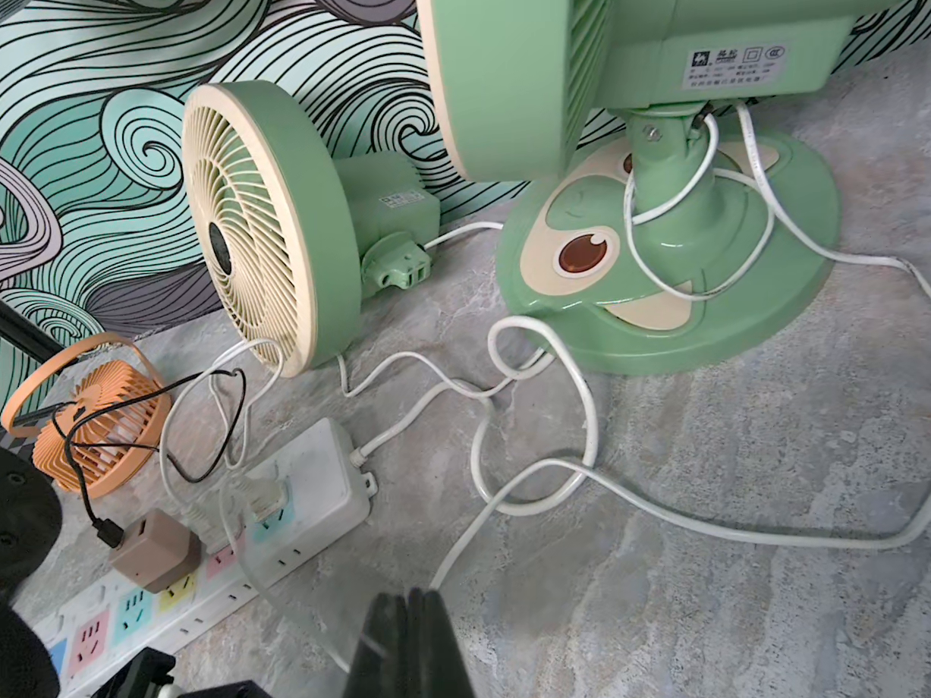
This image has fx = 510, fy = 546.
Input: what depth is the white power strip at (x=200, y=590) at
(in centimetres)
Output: around 35.7 cm
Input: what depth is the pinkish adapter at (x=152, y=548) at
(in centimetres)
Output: around 34.7 cm
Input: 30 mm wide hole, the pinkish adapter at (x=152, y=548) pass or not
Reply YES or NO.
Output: NO
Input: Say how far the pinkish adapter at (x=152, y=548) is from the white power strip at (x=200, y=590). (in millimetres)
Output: around 44 mm
